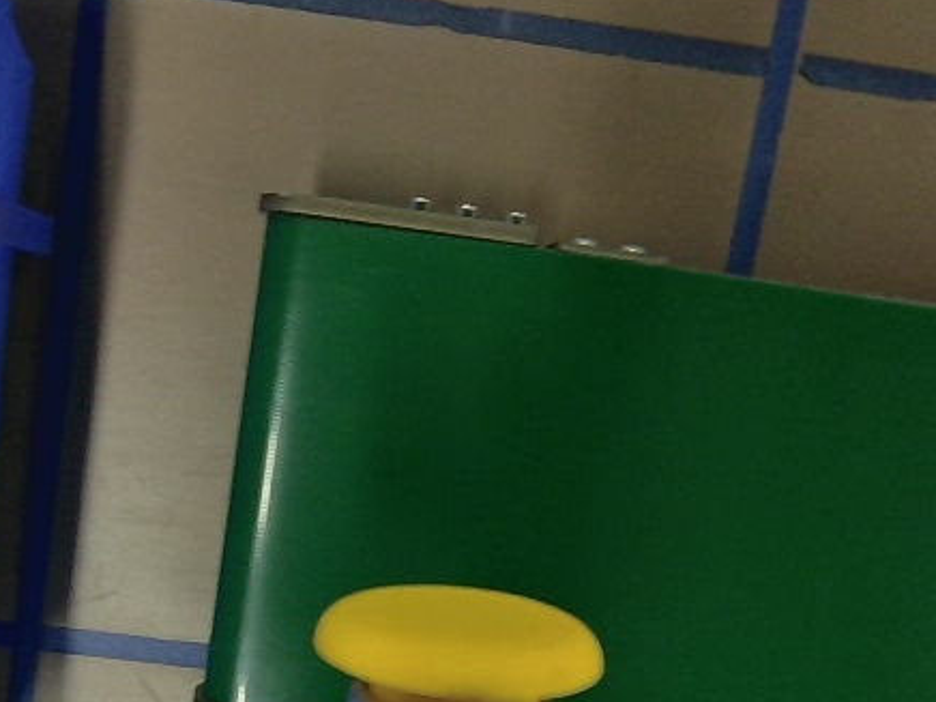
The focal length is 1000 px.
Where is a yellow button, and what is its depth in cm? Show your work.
Position in the image: (473, 645)
Endpoints: (317, 628), (601, 659)
Apparent size = √((601 − 317)² + (659 − 628)²) = 286 px
True size ≈ 4.4 cm
Depth = focal length × true size / apparent size = 1000 × 4.4 / 286 = 15.4 cm
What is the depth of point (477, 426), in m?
0.299
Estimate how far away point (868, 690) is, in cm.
31.3
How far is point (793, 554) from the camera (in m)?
0.307
